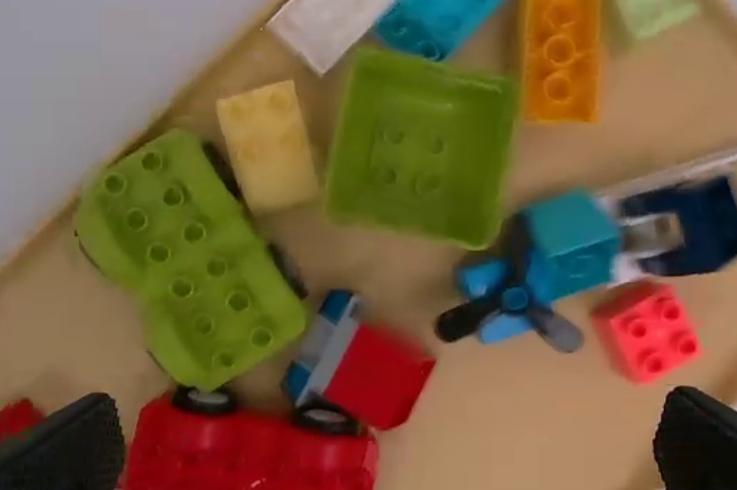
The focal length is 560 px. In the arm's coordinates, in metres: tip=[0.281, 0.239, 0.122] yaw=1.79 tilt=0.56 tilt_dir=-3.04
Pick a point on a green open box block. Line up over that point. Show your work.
Green open box block: pixel (420, 142)
Going straight down, the gripper lands at: (368, 338)
Error right in the picture ~ 0.022 m
Error up in the picture ~ 0.078 m
Picture right, in the arm's axes = (cos(yaw), sin(yaw)) = (cos(1.79), sin(1.79)) = (-0.217, 0.976)
Picture up, in the arm's axes = (-sin(yaw), cos(yaw)) = (-0.976, -0.217)
Move = error right * picture right + error up * picture up = 0.022 * (-0.217, 0.976) + 0.078 * (-0.976, -0.217) = (-0.081, 0.005) m
New position = tip + move = (0.281, 0.239) + (-0.081, 0.005) = (0.200, 0.244) m
Distance to move = sqrt((-0.081)**2 + 0.005**2) = 0.081 m
Lined up before moving (within 0.02 m)? 0.081 >= 0.02, so no
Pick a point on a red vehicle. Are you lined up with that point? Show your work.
Red vehicle: pixel (254, 480)
Going straight down, the gripper lands at: (368, 338)
Error right in the picture ~ -0.044 m
Error up in the picture ~ -0.054 m
Picture right, in the arm's axes = (cos(yaw), sin(yaw)) = (cos(1.79), sin(1.79)) = (-0.217, 0.976)
Picture up, in the arm's axes = (-sin(yaw), cos(yaw)) = (-0.976, -0.217)
Move = error right * picture right + error up * picture up = -0.044 * (-0.217, 0.976) + (-0.054) * (-0.976, -0.217) = (0.062, -0.031) m
New position = tip + move = (0.281, 0.239) + (0.062, -0.031) = (0.343, 0.208) m
Distance to move = sqrt(0.062**2 + (-0.031)**2) = 0.069 m
Lined up (within 0.02 m)? 0.069 >= 0.02, so no
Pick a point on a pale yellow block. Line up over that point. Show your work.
Pale yellow block: pixel (268, 145)
Going straight down, the gripper lands at: (368, 338)
Error right in the picture ~ -0.040 m
Error up in the picture ~ 0.079 m
Picture right, in the arm's axes = (cos(yaw), sin(yaw)) = (cos(1.79), sin(1.79)) = (-0.217, 0.976)
Picture up, in the arm's axes = (-sin(yaw), cos(yaw)) = (-0.976, -0.217)
Move = error right * picture right + error up * picture up = -0.040 * (-0.217, 0.976) + 0.079 * (-0.976, -0.217) = (-0.068, -0.056) m
New position = tip + move = (0.281, 0.239) + (-0.068, -0.056) = (0.213, 0.183) m
Distance to move = sqrt((-0.068)**2 + (-0.056)**2) = 0.088 m
Lined up before moving (within 0.02 m)? 0.088 >= 0.02, so no
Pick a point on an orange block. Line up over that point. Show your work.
Orange block: pixel (559, 49)
Going straight down, the gripper lands at: (368, 338)
Error right in the picture ~ 0.082 m
Error up in the picture ~ 0.119 m
Picture right, in the arm's axes = (cos(yaw), sin(yaw)) = (cos(1.79), sin(1.79)) = (-0.217, 0.976)
Picture up, in the arm's axes = (-sin(yaw), cos(yaw)) = (-0.976, -0.217)
Move = error right * picture right + error up * picture up = 0.082 * (-0.217, 0.976) + 0.119 * (-0.976, -0.217) = (-0.134, 0.054) m
New position = tip + move = (0.281, 0.239) + (-0.134, 0.054) = (0.147, 0.293) m
Distance to move = sqrt((-0.134)**2 + 0.054**2) = 0.144 m
Lined up before moving (within 0.02 m)? 0.144 >= 0.02, so no
